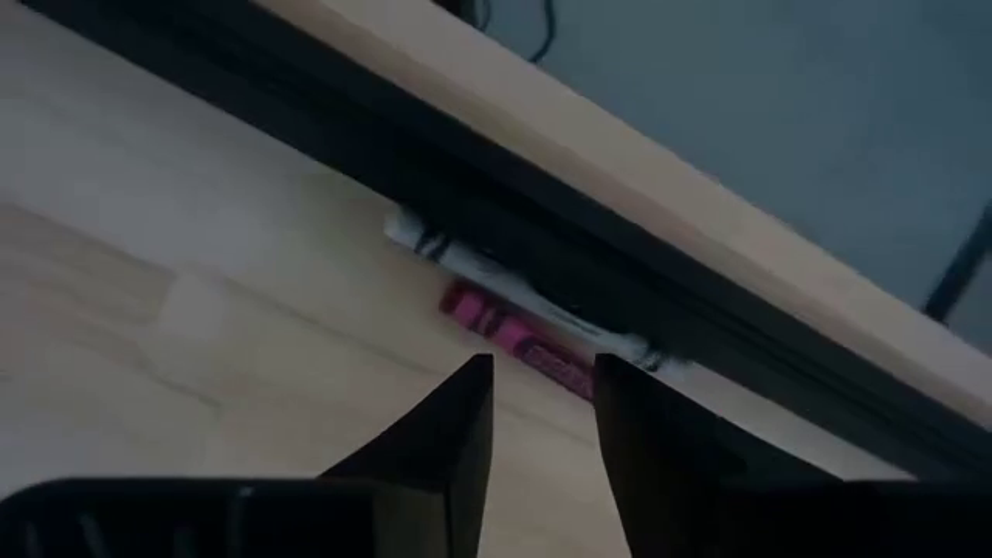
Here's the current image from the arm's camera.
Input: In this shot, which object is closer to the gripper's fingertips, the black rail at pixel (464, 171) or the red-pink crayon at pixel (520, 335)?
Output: the red-pink crayon
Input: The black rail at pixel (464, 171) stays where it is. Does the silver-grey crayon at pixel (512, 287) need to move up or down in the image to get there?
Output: up
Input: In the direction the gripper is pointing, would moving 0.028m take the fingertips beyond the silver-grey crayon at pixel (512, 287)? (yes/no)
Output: yes
